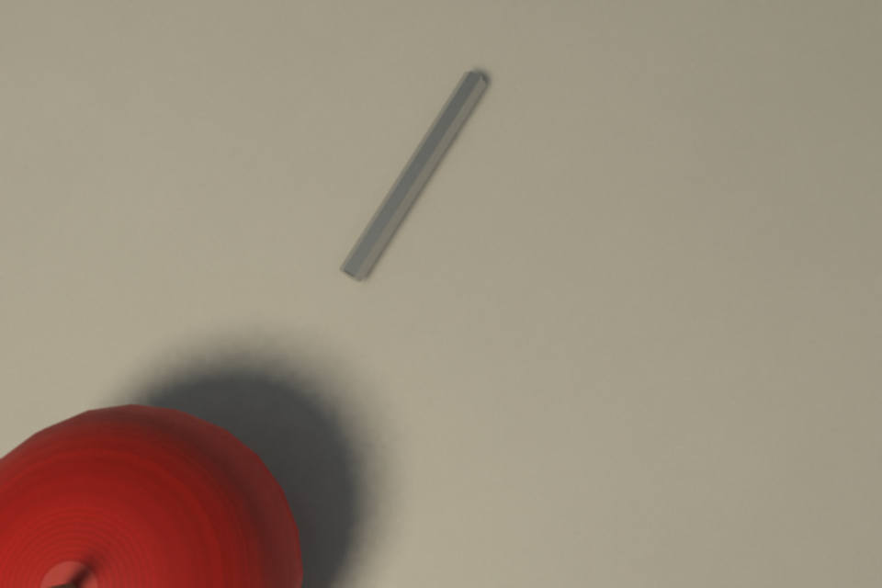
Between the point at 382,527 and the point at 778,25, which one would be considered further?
the point at 778,25

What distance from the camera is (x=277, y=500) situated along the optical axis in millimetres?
177

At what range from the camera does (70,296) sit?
22.0 centimetres

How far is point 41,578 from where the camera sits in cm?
15.2

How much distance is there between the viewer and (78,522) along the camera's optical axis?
0.508ft

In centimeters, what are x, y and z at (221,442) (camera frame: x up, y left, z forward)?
(-2.6, 3.9, 17.6)

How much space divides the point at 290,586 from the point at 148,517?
0.03 m

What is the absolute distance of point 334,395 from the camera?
21.4 centimetres

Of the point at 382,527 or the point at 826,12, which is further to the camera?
the point at 826,12

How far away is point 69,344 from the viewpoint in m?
0.22

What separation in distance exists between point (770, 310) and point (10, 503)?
155 millimetres

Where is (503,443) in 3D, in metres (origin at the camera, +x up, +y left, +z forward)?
(-0.032, -0.013, 0.212)

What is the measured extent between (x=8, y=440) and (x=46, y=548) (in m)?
0.07

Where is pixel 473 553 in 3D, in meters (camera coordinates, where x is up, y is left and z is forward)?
(-0.054, -0.007, 0.207)

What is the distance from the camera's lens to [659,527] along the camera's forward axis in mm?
208

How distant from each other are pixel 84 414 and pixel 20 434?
4.8 cm

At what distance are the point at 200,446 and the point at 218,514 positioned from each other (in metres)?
0.01

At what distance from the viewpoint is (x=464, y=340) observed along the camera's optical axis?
0.22 meters

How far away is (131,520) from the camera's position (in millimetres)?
156

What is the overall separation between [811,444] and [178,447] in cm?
13.0
